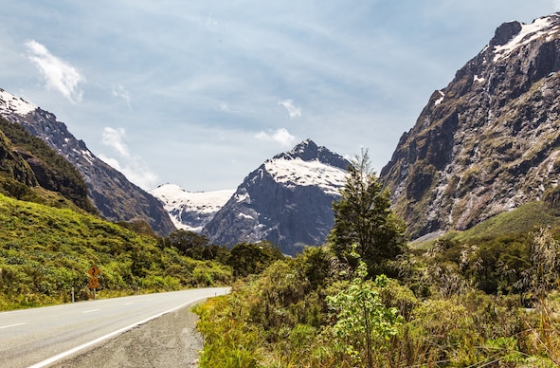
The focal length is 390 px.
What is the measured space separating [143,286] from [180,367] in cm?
3585

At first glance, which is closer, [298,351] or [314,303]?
[298,351]

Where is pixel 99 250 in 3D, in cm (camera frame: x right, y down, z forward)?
(-1917, 709, 4139)

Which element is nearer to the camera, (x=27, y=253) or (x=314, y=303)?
(x=314, y=303)

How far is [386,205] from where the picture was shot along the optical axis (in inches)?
973

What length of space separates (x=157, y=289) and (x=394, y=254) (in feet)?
91.7

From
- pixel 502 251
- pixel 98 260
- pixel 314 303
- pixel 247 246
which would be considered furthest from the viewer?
pixel 247 246

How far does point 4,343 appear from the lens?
8.31 metres

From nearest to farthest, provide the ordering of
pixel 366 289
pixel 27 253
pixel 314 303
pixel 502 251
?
pixel 366 289, pixel 314 303, pixel 27 253, pixel 502 251

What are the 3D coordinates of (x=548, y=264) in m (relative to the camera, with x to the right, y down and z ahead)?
(3.64, 1.09, 5.35)

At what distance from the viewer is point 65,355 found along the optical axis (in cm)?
774

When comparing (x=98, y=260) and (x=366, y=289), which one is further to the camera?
(x=98, y=260)

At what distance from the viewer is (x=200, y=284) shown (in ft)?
188

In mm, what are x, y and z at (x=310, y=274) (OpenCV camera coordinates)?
(1537, 4588, 19882)

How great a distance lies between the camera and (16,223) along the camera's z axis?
3629 centimetres

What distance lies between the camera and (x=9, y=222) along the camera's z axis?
35.8 meters

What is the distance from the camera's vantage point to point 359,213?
81.2 feet

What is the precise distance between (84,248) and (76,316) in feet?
84.5

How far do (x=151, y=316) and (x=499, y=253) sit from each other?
133 ft

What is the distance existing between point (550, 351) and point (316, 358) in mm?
3596

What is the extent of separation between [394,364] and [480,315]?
576 centimetres

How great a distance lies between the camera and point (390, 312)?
5742mm

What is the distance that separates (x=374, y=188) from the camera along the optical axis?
24.7m
